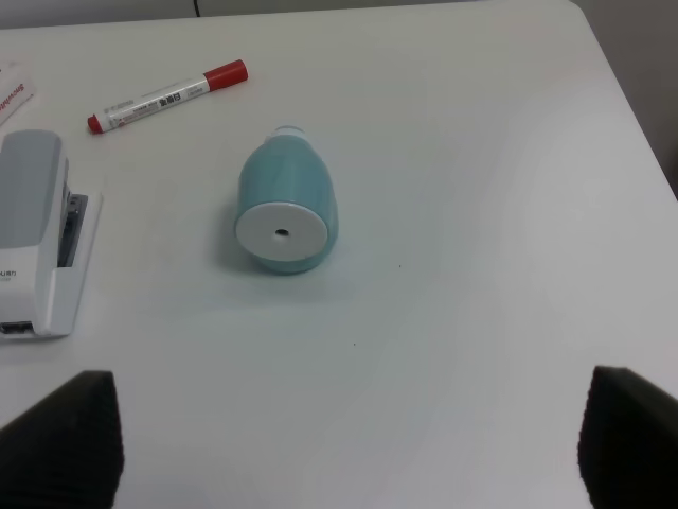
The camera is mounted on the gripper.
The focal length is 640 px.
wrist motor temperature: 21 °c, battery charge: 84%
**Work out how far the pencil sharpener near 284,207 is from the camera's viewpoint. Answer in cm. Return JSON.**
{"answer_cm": 39.1}

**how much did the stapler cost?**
i can't tell the stapler's price from a photo.

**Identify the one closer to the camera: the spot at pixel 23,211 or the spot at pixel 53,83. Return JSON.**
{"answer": "spot at pixel 23,211"}

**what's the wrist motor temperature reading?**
21 °c

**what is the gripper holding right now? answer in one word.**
nothing

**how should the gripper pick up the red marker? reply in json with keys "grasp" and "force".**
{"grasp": "pinch it across the middle of the barrel", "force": "light"}

